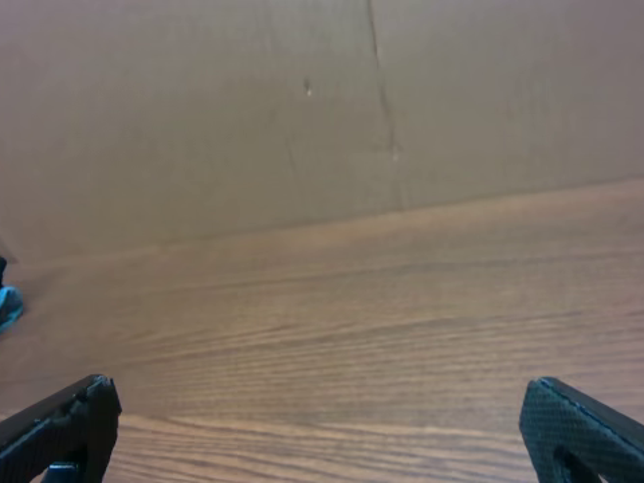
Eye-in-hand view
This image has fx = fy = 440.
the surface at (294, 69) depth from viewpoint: 0.585 m
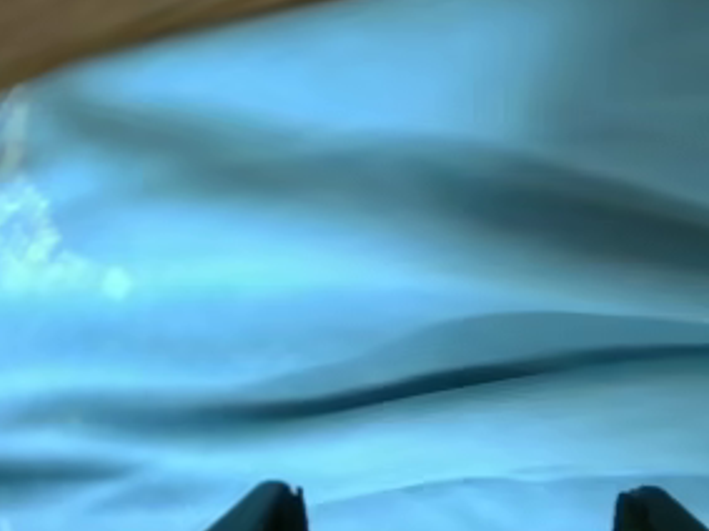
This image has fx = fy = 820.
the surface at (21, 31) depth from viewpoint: 0.193 m
